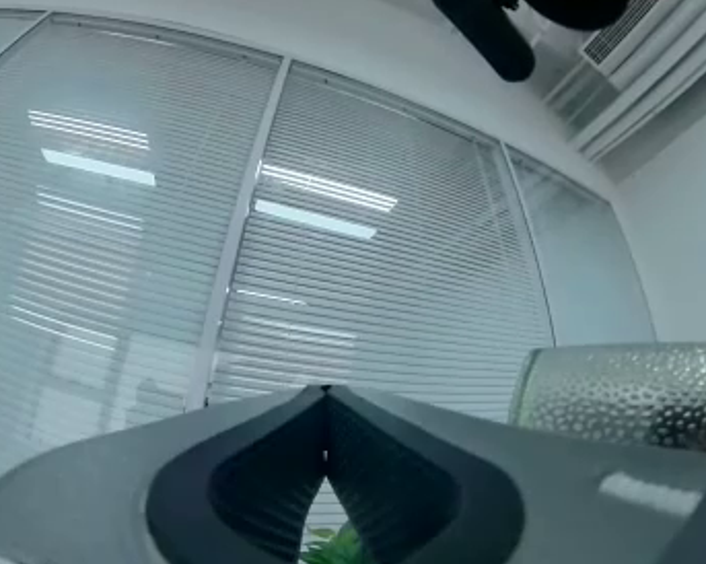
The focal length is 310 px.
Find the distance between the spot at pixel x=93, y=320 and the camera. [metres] about 0.532 m
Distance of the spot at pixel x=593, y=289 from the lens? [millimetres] about 1289 mm
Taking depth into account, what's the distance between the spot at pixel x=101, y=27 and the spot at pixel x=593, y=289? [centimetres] about 243.8 cm
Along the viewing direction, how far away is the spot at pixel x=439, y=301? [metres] about 0.901 m
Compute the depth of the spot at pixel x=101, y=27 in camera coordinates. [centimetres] about 76.0 cm
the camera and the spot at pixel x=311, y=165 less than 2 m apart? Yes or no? yes
